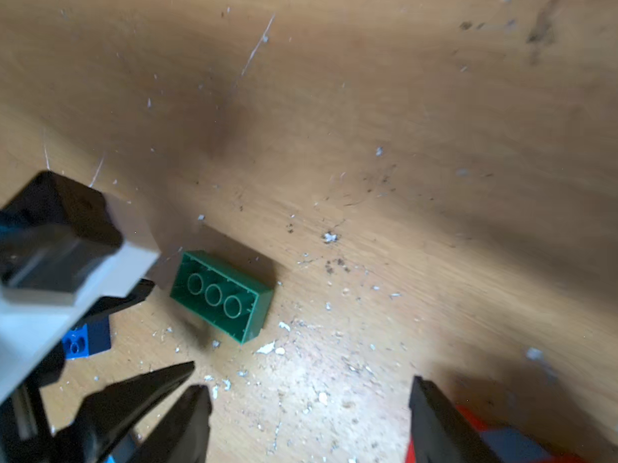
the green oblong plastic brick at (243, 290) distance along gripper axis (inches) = 4.4
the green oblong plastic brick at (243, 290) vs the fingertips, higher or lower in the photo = higher
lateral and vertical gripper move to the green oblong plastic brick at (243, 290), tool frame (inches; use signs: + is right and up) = -1.5, -2.2
